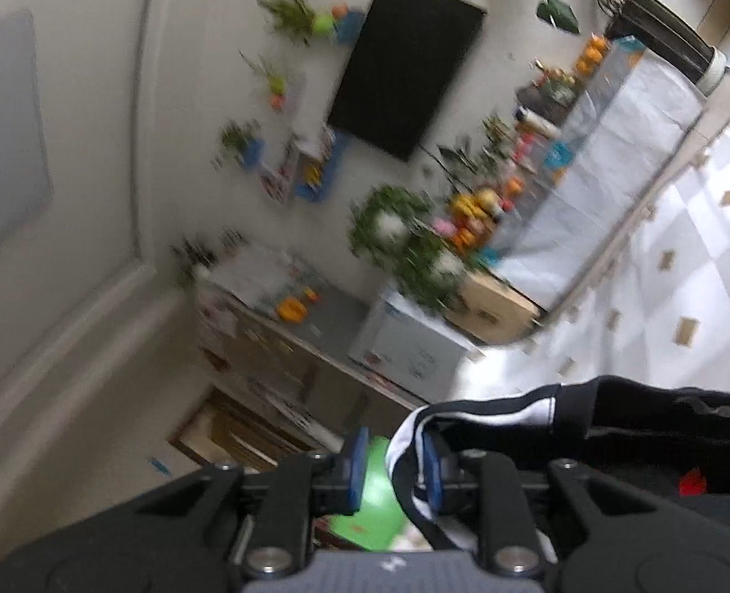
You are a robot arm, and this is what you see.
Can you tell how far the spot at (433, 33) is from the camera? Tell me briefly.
The spot at (433, 33) sits 5.3 ft from the camera.

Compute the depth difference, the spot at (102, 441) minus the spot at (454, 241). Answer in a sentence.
The range offset of the spot at (102, 441) beyond the spot at (454, 241) is 3.7 ft.

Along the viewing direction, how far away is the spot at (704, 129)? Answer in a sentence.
The distance between the lens and the spot at (704, 129) is 3.3 ft.

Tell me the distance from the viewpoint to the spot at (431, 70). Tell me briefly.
The depth at the spot at (431, 70) is 5.7 ft.

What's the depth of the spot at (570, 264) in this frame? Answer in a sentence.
From the viewpoint of this photo, the spot at (570, 264) is 5.4 ft away.

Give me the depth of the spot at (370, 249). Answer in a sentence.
Measured from the camera, the spot at (370, 249) is 7.1 ft away.

